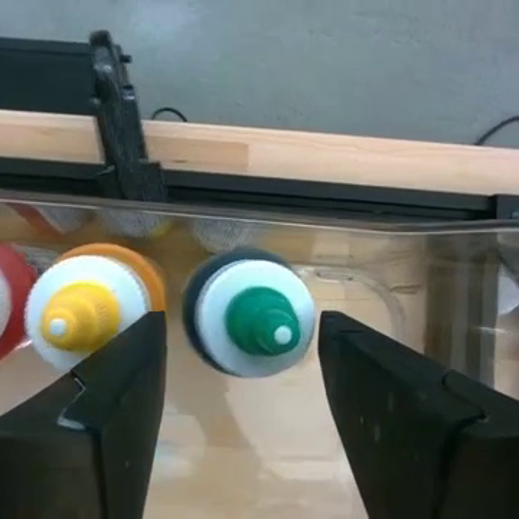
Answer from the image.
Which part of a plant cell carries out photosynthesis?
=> Photosynthesis takes place in the chloroplasts.
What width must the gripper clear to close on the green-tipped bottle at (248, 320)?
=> 1.5 centimeters
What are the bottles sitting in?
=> A clear bin
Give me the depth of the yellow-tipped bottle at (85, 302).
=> 9.5 centimeters
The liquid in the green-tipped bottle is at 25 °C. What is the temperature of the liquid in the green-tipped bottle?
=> The liquid is at 25 °C.
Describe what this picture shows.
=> Seen from above, two black gripper fingers reach over a clear bin holding bottles with coloured tips, beside a strip of light wood and a grey surface.
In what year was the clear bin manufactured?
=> The photo gives no way to tell what year the bin was made.
